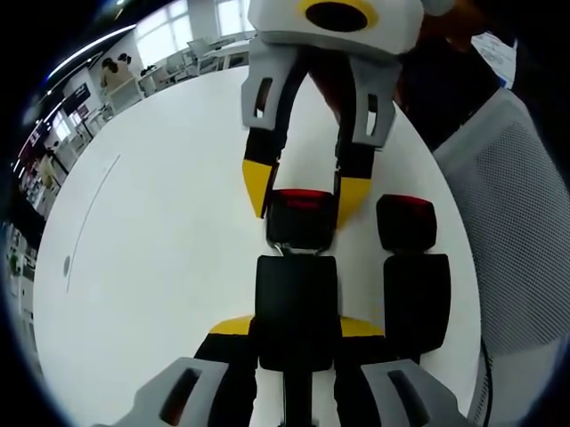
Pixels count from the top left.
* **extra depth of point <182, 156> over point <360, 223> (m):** 0.048
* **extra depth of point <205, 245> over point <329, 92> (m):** 0.034
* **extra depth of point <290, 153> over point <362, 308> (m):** 0.074
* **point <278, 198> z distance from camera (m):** 0.144
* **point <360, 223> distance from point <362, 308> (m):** 0.073
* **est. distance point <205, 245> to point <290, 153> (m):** 0.133
